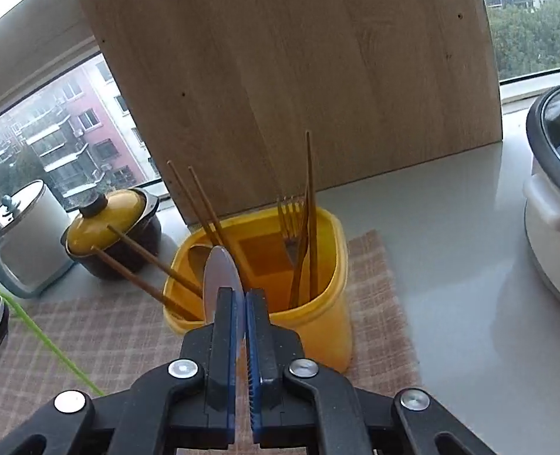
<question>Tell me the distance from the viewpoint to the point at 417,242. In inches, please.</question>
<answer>About 16.6 in.</answer>
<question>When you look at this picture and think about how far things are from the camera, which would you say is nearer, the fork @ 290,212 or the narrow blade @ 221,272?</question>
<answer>The narrow blade is nearer.</answer>
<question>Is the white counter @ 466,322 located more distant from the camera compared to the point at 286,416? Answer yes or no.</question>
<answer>Yes</answer>
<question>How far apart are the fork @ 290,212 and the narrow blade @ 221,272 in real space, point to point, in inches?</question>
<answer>Close to 7.3 in.</answer>
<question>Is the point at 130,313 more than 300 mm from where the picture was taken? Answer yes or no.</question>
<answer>Yes</answer>
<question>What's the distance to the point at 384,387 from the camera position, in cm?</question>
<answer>That's 30.7 cm.</answer>
